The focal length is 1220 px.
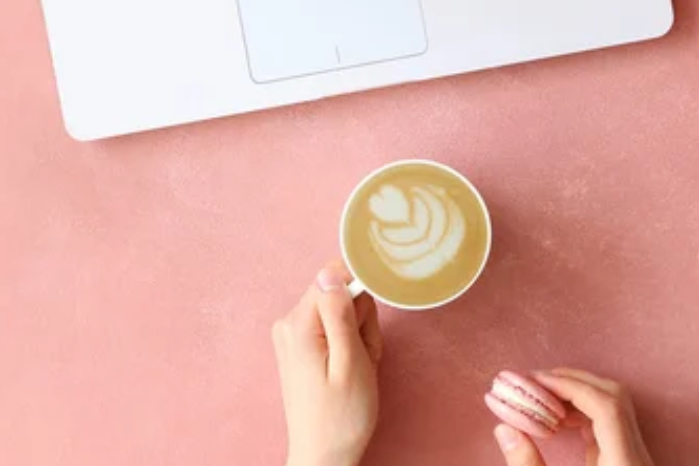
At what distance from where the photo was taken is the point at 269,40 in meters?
0.91

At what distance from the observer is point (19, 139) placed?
0.95m

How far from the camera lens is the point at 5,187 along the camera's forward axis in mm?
954

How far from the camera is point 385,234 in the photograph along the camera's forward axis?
34.6 inches

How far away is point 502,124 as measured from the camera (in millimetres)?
941

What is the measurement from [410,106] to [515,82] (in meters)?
0.08

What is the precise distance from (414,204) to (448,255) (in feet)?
0.14

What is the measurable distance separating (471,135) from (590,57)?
0.11 metres

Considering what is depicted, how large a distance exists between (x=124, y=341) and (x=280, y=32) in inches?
10.7

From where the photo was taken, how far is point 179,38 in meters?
0.91

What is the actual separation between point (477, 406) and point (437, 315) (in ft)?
0.25

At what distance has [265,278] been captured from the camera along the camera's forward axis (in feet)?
3.14

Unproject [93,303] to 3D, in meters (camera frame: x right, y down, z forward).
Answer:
(-0.20, 0.06, 0.96)

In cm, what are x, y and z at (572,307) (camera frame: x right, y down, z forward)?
(17, 6, 95)

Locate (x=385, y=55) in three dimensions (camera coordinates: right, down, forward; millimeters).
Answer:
(27, -133, 906)

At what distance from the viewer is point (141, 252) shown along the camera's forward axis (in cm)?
96

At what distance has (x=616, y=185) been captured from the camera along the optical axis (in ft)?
3.10

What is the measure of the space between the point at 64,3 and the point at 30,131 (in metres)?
0.11
